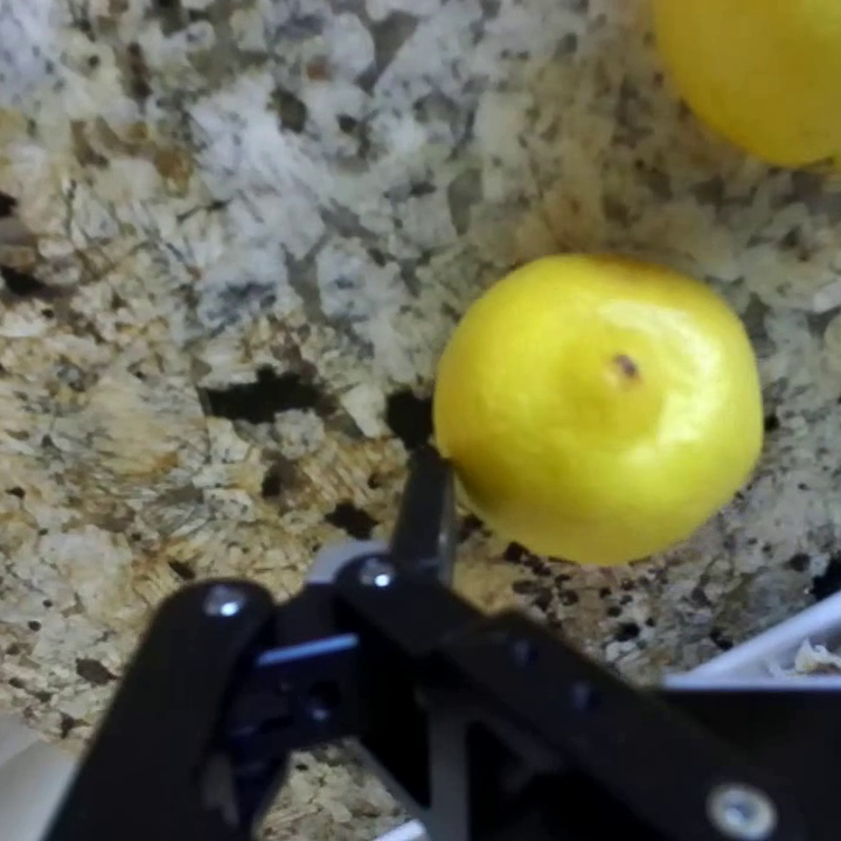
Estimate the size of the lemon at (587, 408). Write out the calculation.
True span: about 6.3 cm
Edge pixels: (434, 395), (760, 424)
Span in pixels = sqrt((760 - 434)^2 + (424 - 395)^2) = 327 px
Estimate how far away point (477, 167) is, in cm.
18.1
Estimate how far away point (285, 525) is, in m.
0.23
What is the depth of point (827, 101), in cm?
12.5
